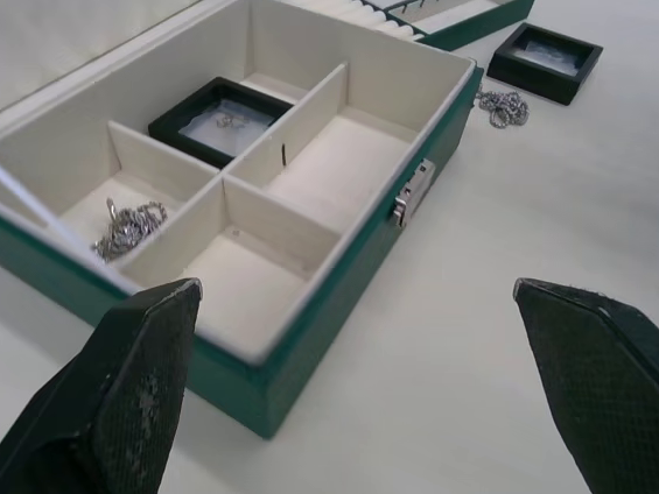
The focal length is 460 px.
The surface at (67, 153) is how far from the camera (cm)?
22.7 centimeters.
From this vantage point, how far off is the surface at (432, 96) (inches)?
11.1 inches.
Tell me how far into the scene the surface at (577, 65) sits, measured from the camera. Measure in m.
0.367 meters.
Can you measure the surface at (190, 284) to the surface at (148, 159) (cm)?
16.6 centimeters.
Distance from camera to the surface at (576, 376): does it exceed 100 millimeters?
No.
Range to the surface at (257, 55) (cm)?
32.6 centimeters.
